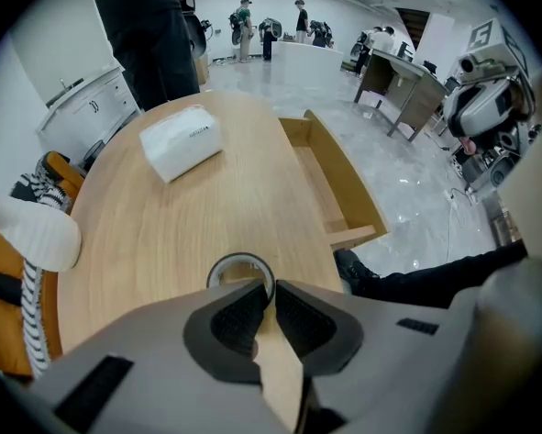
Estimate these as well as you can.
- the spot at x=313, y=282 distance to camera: 4.8 inches
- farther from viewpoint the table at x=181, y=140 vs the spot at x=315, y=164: the spot at x=315, y=164
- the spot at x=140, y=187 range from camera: 6.3 inches
